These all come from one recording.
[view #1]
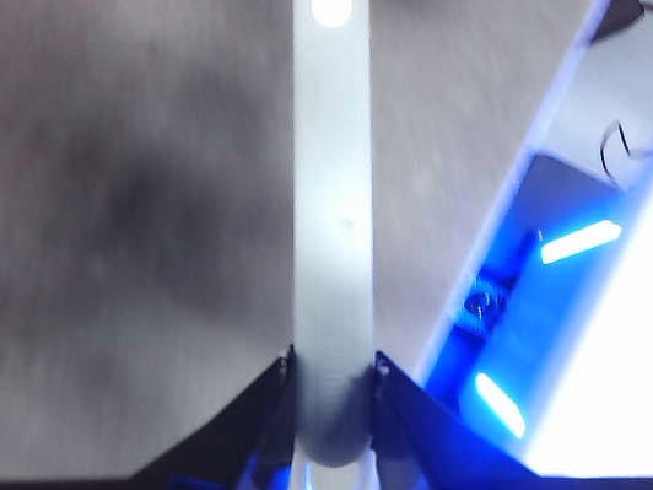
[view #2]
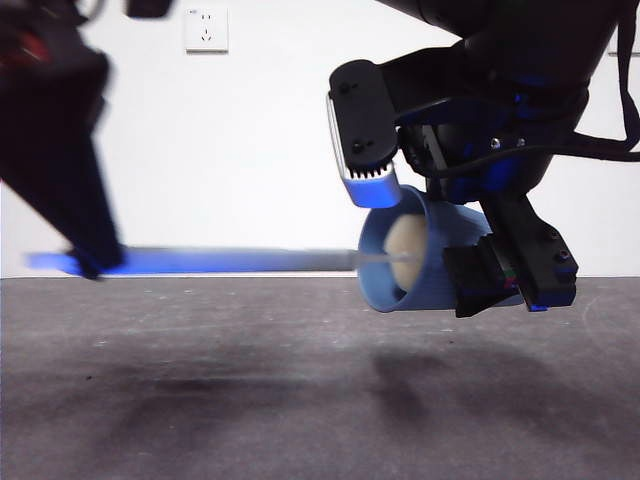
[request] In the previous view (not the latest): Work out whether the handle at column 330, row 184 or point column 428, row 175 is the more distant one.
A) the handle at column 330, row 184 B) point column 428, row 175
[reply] B
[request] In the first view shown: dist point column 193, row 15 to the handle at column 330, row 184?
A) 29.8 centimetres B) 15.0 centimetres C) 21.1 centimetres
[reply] B
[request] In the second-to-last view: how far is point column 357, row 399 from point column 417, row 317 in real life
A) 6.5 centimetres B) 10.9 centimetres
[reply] B
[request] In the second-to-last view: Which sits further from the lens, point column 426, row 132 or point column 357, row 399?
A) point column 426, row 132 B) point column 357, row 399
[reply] A
